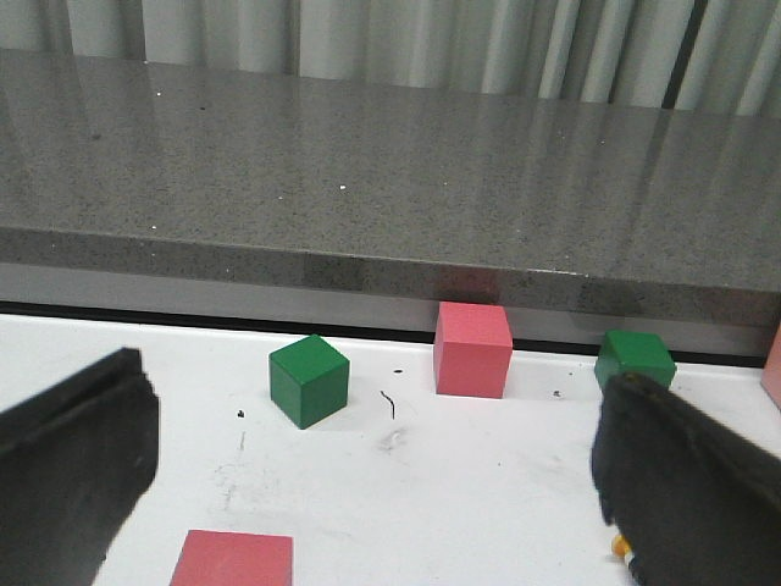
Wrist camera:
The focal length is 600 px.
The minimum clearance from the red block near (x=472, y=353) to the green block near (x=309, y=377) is 78 mm.
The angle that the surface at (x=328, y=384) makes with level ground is 87 degrees.
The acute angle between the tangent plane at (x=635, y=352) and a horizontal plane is 1 degree.
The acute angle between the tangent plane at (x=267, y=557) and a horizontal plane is 18 degrees.
